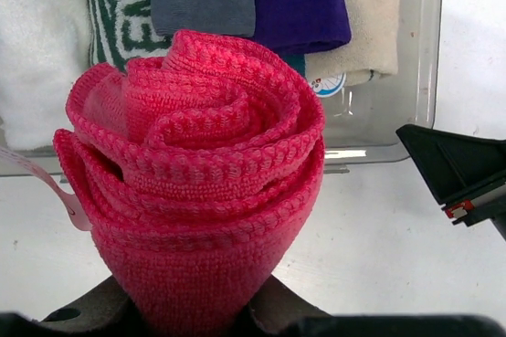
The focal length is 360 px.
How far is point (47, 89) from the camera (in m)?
0.281
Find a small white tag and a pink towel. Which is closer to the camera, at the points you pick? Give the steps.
Small white tag: at (326, 87), depth ≈ 33.3 cm
Pink towel: at (192, 157), depth ≈ 6.7 cm
Depths: 6.7 < 33.3
Answer: pink towel
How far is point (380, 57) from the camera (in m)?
0.319
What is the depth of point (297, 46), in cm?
28.1
